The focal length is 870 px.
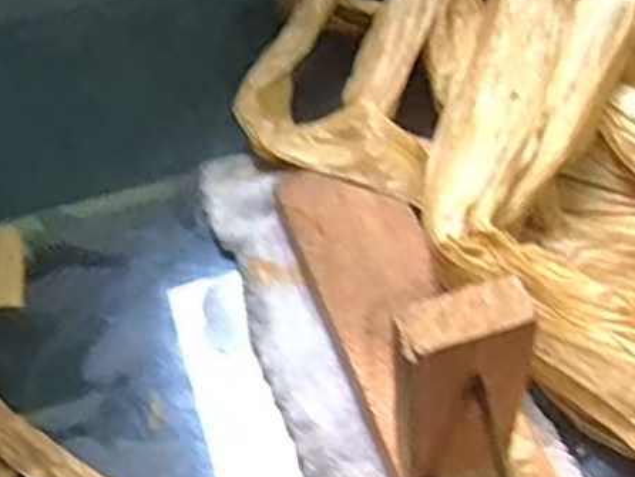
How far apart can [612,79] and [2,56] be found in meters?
0.38

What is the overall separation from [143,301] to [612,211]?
0.781 ft

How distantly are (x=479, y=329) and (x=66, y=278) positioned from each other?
23.9 cm

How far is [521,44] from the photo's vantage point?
1.416ft

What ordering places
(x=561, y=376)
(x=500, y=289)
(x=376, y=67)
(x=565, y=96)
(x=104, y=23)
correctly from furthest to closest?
(x=104, y=23) > (x=376, y=67) > (x=565, y=96) > (x=561, y=376) > (x=500, y=289)

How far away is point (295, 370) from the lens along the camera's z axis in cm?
39.3

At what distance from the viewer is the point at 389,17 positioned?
0.48 m

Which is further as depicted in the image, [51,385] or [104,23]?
[104,23]

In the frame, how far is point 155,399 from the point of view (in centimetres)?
39.2

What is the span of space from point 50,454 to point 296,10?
0.910 feet

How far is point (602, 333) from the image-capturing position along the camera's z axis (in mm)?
366

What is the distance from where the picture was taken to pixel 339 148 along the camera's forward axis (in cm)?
44.1

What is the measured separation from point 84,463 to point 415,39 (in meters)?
0.28

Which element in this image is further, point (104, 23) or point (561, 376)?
point (104, 23)

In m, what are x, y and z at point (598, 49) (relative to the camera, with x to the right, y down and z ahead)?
(0.138, -0.093, 0.429)

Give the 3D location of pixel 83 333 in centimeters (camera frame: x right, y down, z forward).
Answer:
(-11.0, 4.5, 41.3)

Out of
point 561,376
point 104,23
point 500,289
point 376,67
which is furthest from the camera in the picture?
point 104,23

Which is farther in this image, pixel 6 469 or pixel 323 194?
pixel 323 194

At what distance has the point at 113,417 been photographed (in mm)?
387

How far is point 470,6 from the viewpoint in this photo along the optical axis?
49.7 centimetres

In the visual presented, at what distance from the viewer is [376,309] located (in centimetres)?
39.0

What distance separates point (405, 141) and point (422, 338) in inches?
7.71

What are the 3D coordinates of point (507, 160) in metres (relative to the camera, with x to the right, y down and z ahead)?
(0.085, -0.035, 0.391)
